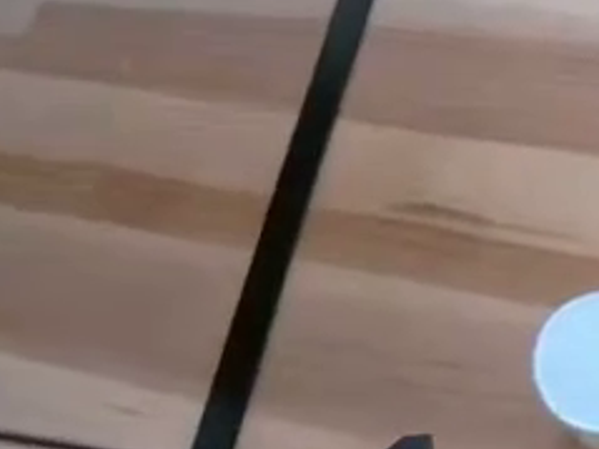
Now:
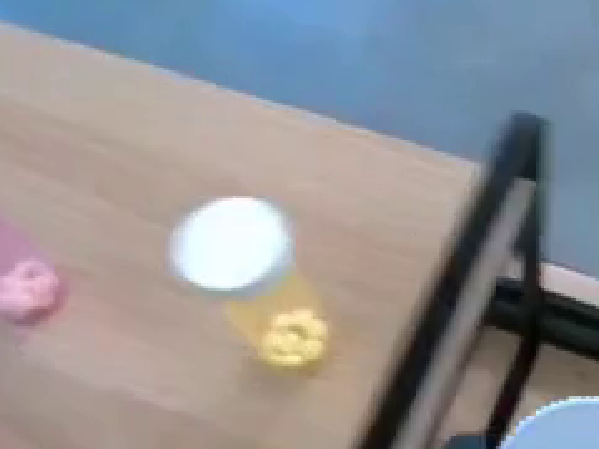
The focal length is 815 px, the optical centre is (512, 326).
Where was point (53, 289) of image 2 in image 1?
out of view
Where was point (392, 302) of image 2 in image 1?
out of view
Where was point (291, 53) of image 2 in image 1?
out of view
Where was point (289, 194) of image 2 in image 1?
out of view
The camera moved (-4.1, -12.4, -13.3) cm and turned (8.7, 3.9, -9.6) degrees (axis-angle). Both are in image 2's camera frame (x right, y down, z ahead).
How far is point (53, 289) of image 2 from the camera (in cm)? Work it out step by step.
In image 1: out of view, so can't triangulate
Depth ~ 25.8 cm
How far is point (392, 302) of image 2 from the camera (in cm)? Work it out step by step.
In image 1: out of view, so can't triangulate
Depth ~ 25.9 cm
